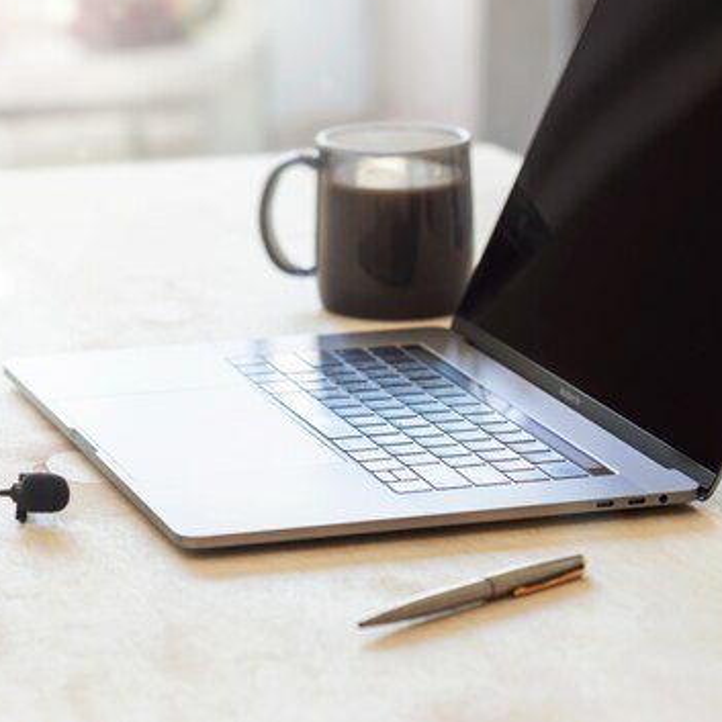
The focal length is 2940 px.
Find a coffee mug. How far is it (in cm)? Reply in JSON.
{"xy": [385, 217], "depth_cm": 160.0}
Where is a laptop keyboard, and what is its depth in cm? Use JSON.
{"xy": [412, 420], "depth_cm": 140.0}
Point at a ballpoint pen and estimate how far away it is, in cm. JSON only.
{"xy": [485, 590], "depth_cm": 121.7}
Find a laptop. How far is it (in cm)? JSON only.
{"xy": [553, 291], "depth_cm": 147.6}
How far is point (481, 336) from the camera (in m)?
1.52
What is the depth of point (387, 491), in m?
1.30
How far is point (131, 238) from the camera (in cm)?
181.0
